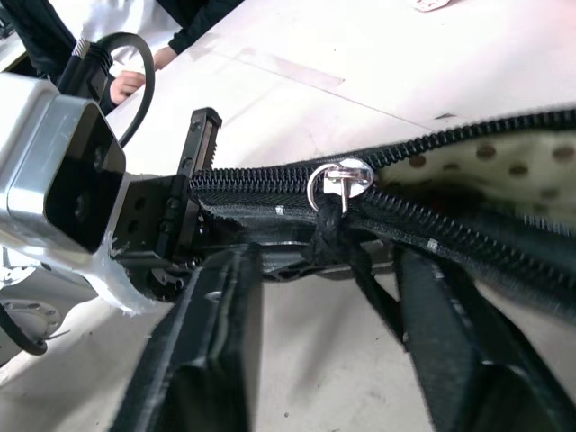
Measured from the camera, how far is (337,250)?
0.08 m

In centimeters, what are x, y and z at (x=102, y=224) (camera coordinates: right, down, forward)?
(-6.1, 0.3, 11.9)

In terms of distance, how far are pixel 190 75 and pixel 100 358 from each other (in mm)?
390

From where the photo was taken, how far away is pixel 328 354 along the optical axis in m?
0.19

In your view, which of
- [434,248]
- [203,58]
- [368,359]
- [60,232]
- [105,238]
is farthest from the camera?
[203,58]

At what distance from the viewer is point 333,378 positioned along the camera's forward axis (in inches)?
7.30

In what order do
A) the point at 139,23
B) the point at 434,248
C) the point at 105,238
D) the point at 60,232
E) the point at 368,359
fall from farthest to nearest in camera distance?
the point at 139,23 > the point at 368,359 > the point at 105,238 > the point at 60,232 > the point at 434,248

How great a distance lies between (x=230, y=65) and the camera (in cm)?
46.2

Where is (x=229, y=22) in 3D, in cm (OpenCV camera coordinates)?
(-8.6, -30.8, 56.1)

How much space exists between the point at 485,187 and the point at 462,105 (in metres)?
0.22

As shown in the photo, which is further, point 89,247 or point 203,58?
point 203,58

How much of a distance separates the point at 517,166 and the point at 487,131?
0.033ft

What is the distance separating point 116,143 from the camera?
123 mm

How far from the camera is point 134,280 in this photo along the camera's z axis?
0.14m

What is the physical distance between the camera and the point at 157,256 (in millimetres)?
128

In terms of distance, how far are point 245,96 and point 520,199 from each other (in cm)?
36.0

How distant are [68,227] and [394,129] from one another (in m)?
0.24

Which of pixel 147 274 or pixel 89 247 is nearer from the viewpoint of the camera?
pixel 89 247

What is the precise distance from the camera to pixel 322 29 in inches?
16.18

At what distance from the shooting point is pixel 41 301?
0.656 ft

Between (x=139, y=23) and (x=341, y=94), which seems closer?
(x=341, y=94)

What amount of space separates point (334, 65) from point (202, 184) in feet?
1.01

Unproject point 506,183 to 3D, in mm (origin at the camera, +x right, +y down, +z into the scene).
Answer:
(46, -7, 73)
